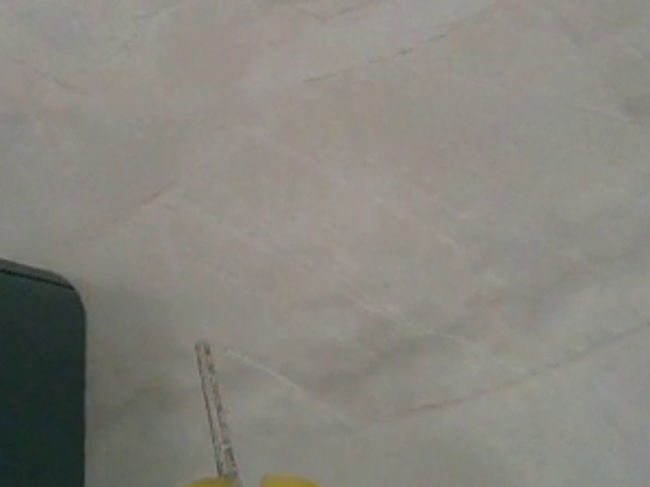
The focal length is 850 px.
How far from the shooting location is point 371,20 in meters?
0.19

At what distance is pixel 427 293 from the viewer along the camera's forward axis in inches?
7.29

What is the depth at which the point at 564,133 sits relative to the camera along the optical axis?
0.19m

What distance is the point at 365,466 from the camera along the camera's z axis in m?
0.18

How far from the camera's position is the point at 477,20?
7.58 inches

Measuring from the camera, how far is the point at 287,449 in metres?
0.18

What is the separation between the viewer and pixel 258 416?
0.18 m

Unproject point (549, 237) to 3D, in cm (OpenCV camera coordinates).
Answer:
(4.7, -0.2, 18.5)

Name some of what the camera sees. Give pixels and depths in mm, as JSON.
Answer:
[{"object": "key", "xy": [219, 425], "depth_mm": 181}]

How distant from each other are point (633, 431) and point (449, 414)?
0.119 ft

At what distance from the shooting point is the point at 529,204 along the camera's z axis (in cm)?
18.6

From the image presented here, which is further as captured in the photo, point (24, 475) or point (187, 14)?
point (187, 14)

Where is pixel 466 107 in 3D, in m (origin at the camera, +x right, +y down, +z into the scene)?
(0.031, -0.030, 0.190)

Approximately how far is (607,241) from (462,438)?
0.05 m

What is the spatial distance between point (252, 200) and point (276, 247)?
1.2 cm

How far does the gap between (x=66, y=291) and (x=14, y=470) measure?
4.6 cm
